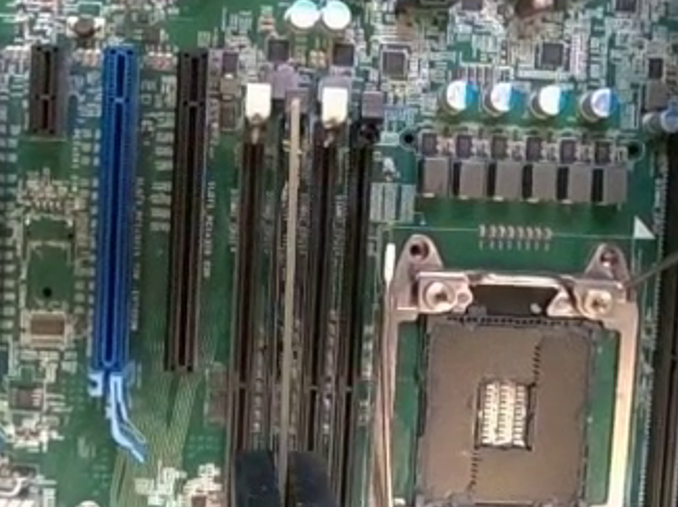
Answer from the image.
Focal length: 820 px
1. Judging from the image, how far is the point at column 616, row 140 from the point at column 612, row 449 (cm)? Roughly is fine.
9 cm
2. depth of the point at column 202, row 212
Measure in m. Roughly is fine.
0.23 m
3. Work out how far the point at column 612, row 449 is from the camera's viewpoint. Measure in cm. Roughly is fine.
26 cm
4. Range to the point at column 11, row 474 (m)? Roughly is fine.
0.23 m
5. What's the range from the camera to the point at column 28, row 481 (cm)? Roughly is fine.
23 cm
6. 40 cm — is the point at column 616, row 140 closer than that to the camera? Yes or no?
Yes
